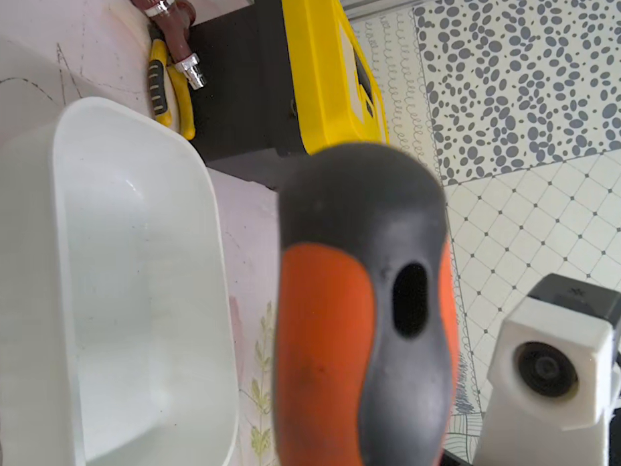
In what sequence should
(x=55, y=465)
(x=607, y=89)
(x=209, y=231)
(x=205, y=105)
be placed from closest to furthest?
(x=55, y=465) → (x=209, y=231) → (x=205, y=105) → (x=607, y=89)

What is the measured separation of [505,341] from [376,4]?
2.597ft

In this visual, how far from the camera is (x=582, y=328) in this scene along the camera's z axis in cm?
13.9

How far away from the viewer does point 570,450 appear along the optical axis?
151mm

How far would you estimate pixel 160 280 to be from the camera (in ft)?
1.30

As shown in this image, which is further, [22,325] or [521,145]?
[521,145]

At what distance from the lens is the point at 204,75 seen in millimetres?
495

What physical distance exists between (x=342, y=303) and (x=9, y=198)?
26.0 centimetres

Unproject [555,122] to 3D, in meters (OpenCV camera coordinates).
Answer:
(0.406, -0.170, 0.706)

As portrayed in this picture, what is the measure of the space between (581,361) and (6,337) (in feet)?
0.91

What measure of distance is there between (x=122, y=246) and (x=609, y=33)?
0.78 m

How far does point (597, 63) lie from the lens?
0.69 metres

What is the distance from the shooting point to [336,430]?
0.06 metres

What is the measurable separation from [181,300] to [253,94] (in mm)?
207

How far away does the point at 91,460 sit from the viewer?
31.5cm

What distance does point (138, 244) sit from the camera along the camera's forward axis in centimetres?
39.5

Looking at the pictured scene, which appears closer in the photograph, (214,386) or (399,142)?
(214,386)

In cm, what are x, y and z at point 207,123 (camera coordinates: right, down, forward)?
(-10.5, -10.8, 49.2)

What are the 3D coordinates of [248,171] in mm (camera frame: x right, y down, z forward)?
(-71, -69, 553)

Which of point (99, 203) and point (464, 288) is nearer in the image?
point (99, 203)

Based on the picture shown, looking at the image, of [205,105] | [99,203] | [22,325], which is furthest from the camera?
[205,105]

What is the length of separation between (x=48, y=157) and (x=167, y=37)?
9.94 inches

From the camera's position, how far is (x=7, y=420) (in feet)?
0.84
